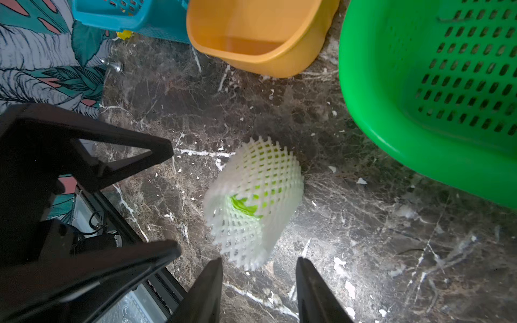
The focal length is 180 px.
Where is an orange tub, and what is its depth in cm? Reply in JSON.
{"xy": [266, 36], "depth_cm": 22.9}
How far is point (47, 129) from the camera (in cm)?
11.1
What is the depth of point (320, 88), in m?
0.197
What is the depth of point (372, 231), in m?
0.169
